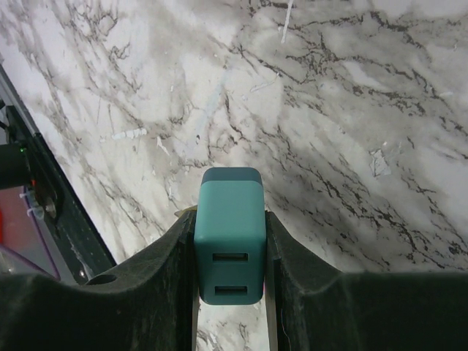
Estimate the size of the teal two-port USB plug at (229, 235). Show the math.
Real size ≈ 5.6 cm
Endpoints: (229, 167), (229, 304)
Size in the image = 304 - 167 = 137 px
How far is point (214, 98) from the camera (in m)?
0.189
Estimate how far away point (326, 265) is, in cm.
8.3
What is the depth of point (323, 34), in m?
0.137
